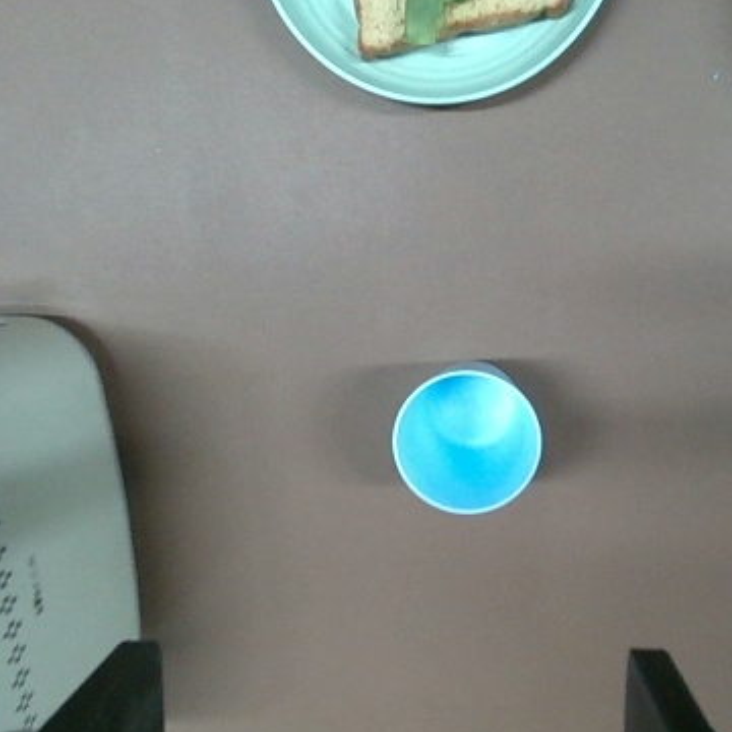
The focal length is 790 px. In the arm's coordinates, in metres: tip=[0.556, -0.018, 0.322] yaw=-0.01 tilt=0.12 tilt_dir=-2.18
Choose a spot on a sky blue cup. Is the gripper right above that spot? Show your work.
Sky blue cup: at (468, 436)
Going straight down, the gripper lands at: (464, 397)
Error right in the image ≈ 0.002 m
Error up in the image ≈ -0.024 m
Image right, in the arm's axes = (cos(yaw), sin(yaw)) = (cos(-0.01), sin(-0.01)) = (1.000, -0.010)
Image up, in the arm's axes = (-sin(yaw), cos(yaw)) = (0.010, 1.000)
Move = error right × image right + error up × image up = 0.002 × (1.000, -0.010) + (-0.024) × (0.010, 1.000) = (0.002, -0.024) m
Goal = tip + move = (0.556, -0.018) + (0.002, -0.024) = (0.558, -0.042) m
Length of the move = √(0.002² + (-0.024)²) = 0.024 m
Lined up (within 0.02 m)? 0.024 ≥ 0.02, so no
